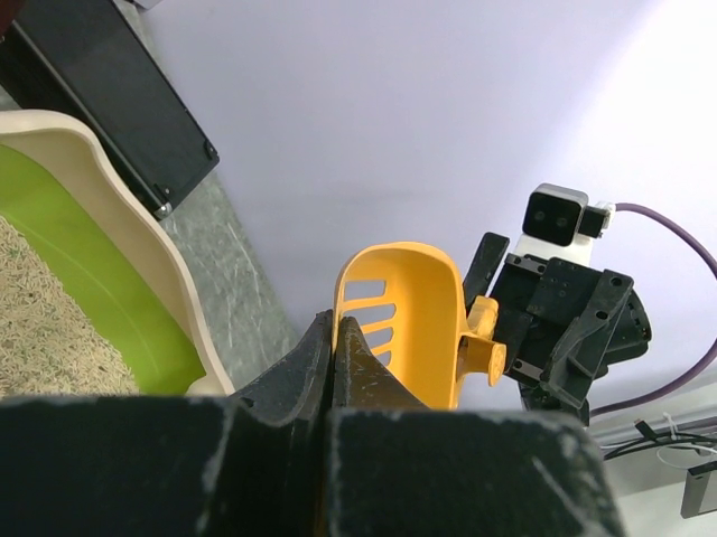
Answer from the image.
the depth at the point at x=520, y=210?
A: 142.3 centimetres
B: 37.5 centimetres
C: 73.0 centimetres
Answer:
C: 73.0 centimetres
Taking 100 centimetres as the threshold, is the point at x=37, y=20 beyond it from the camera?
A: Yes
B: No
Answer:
B: No
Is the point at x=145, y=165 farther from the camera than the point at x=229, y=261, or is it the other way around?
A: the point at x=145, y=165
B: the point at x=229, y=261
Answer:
B: the point at x=229, y=261
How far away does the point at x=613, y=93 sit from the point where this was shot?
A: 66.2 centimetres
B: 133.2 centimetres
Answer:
A: 66.2 centimetres
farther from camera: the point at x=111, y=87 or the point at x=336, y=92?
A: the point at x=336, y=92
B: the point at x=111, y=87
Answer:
A: the point at x=336, y=92
